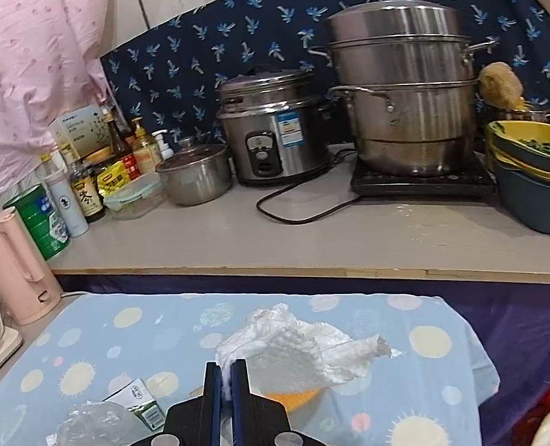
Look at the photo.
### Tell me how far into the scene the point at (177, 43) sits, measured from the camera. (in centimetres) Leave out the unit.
97.6

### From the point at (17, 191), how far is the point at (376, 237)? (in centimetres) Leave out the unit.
93.3

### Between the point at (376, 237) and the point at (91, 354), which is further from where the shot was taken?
point at (376, 237)

